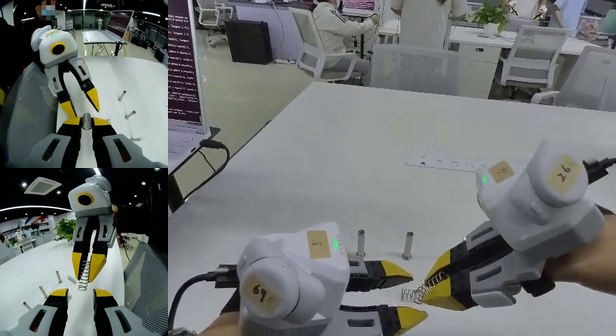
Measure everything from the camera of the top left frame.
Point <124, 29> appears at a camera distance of 31 cm.
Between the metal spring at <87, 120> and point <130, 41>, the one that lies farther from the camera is point <130, 41>.
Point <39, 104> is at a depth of 21 cm.
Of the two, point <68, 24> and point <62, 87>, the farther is point <68, 24>.
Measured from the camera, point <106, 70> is 41 cm away.
